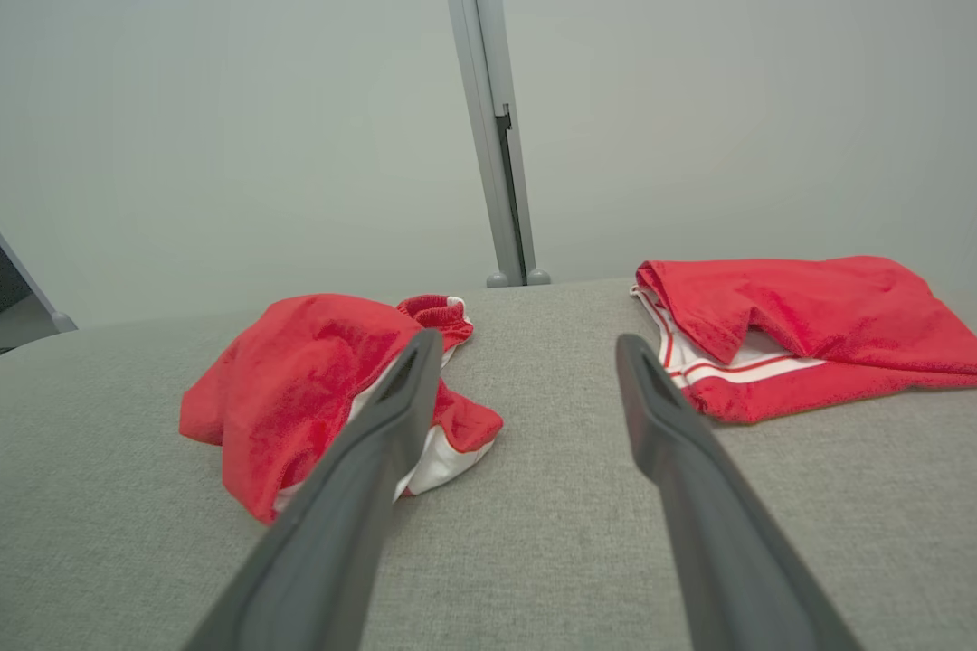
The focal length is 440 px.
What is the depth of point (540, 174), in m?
0.654
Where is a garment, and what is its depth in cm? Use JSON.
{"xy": [795, 335], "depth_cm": 27.7}
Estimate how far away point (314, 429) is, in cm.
20.3
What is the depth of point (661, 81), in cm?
57.1
